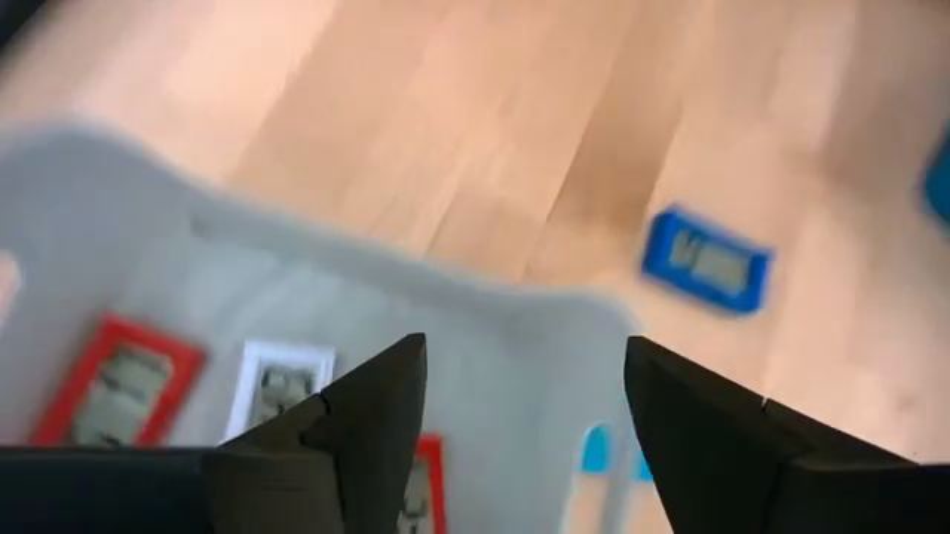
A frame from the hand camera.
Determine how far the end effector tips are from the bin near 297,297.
Roughly 5.0 in

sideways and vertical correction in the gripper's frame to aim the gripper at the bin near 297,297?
Left 3.4 in, down 0.9 in

